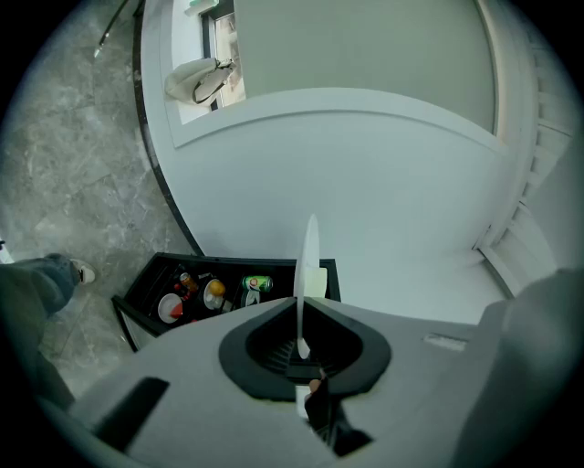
<question>I need to know which of the spot at <255, 248> and the spot at <282, 214> is farther from the camera. Use a full sentence.</question>
<answer>Of the spot at <255, 248> and the spot at <282, 214>, the one sitting further away is the spot at <255, 248>.</answer>
<question>Say the depth of the spot at <189, 260>. [meters] Use a full sentence.</question>
<answer>The z-distance from the camera to the spot at <189, 260> is 0.593 metres.</answer>
<question>What depth does the camera see the spot at <321, 220> at (meters)? Use a full sentence.</question>
<answer>From the viewpoint of this photo, the spot at <321, 220> is 0.759 metres away.</answer>
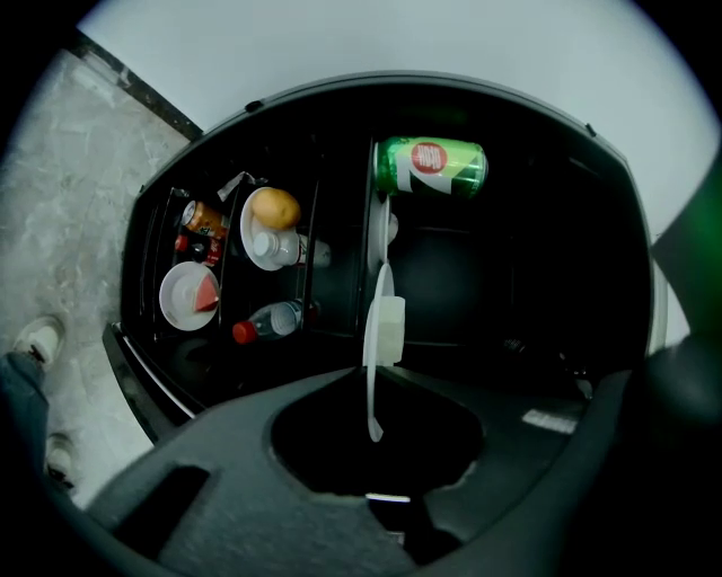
<question>I need to know which of the spot at <350, 273> and the spot at <446, 149> is farther from the camera. Use a full sentence.</question>
<answer>Of the spot at <350, 273> and the spot at <446, 149>, the one sitting further away is the spot at <350, 273>.</answer>
<question>Say the depth of the spot at <341, 285>. [meters] Use a full sentence.</question>
<answer>The z-distance from the camera to the spot at <341, 285> is 0.399 metres.</answer>
<question>What depth does the camera see the spot at <465, 256> at (meters)? Use a full sentence.</question>
<answer>From the viewpoint of this photo, the spot at <465, 256> is 0.373 metres away.</answer>
